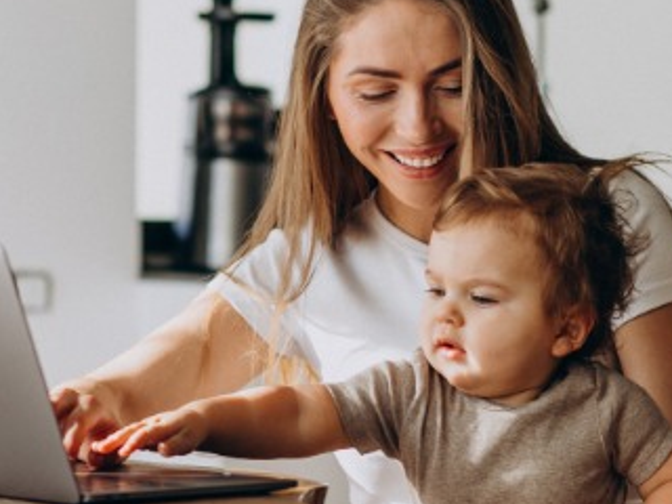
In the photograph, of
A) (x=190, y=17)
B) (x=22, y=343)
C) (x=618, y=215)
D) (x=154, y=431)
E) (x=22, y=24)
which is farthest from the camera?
(x=190, y=17)

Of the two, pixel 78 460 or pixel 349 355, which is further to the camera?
pixel 349 355

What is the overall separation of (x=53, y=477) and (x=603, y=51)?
133 inches

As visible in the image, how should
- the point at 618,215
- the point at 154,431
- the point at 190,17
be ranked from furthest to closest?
the point at 190,17 → the point at 618,215 → the point at 154,431

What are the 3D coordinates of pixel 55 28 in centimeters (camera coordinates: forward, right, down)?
(292, -44, -35)

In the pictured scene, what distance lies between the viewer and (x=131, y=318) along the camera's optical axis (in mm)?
2970

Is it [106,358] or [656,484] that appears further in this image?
[106,358]

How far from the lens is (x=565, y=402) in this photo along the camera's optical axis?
1.51 m

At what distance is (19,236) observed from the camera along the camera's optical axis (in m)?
2.93

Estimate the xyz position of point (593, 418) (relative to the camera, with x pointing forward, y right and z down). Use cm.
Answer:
(149, 21, 14)

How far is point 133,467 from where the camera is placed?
145 centimetres

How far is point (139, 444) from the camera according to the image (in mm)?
1351

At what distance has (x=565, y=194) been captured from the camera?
1.55 metres

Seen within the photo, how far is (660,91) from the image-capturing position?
445 centimetres

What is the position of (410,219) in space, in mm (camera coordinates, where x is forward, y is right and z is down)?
(1852, 75, -33)

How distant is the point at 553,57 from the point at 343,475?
189 centimetres

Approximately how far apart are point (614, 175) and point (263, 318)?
418 millimetres

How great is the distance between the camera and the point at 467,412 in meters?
1.53

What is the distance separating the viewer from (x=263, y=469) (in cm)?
265

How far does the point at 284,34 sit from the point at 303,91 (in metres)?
1.73

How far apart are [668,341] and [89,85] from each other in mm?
1513

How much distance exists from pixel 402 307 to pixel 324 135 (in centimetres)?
20

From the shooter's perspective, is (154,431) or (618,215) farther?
(618,215)
